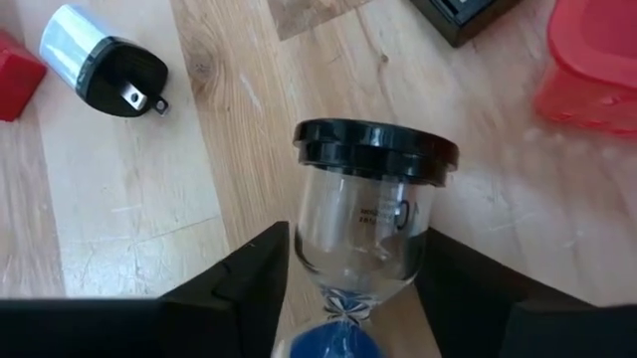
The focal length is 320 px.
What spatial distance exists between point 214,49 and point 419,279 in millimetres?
120

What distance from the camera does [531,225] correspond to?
0.101 meters

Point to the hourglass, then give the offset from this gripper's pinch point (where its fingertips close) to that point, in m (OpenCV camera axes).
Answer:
[370,213], offset (0.003, -0.010, -0.027)

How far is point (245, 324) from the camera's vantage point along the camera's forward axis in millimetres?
63

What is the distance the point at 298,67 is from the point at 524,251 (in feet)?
0.333

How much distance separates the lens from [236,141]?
0.428ft

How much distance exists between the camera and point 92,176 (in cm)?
14.9

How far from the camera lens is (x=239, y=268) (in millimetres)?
71

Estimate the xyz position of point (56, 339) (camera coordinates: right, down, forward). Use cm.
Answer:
(-3.0, 1.8, 3.7)

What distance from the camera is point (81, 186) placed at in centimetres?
15.1

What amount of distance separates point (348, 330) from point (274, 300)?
0.95 inches

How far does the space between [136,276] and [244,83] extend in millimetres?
95

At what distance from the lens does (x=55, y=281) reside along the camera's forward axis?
0.151 meters

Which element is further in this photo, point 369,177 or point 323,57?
point 323,57

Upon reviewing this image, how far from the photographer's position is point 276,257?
84 mm

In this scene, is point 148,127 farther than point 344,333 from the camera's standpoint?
Yes

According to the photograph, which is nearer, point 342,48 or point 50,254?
point 342,48

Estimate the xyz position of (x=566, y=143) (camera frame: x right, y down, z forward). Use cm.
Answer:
(7.7, -1.1, 10.0)
